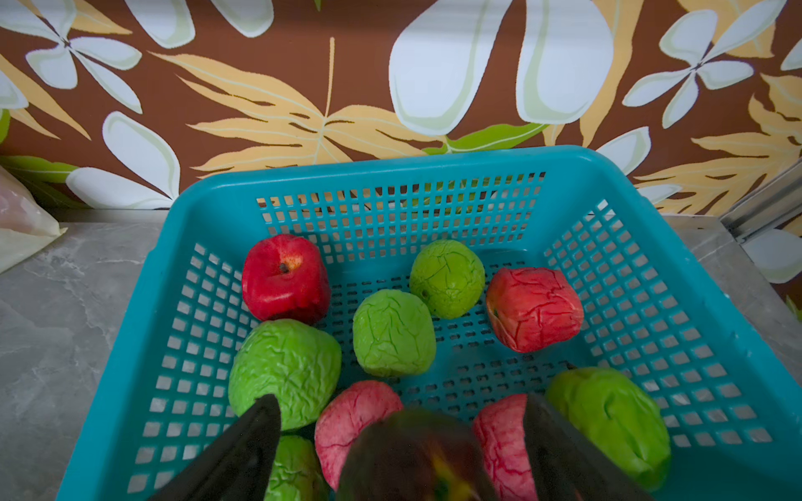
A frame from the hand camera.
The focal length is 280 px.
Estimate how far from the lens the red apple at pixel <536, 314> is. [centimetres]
20.6 centimetres
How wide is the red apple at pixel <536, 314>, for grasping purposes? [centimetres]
6.6 centimetres
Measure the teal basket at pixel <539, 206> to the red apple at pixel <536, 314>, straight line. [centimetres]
11.5 centimetres
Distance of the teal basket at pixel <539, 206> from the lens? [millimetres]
275 millimetres
